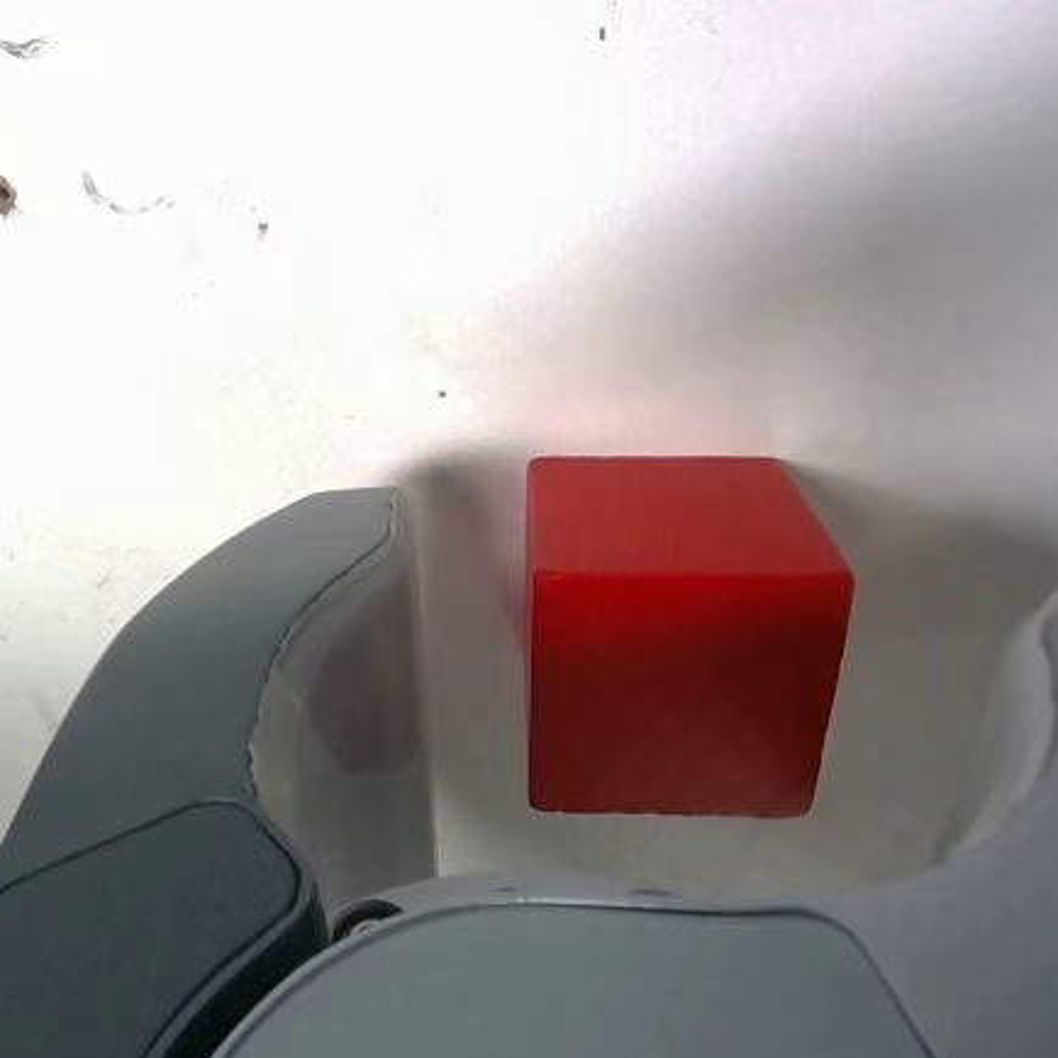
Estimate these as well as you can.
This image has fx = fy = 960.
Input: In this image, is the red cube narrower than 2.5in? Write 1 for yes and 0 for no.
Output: 1
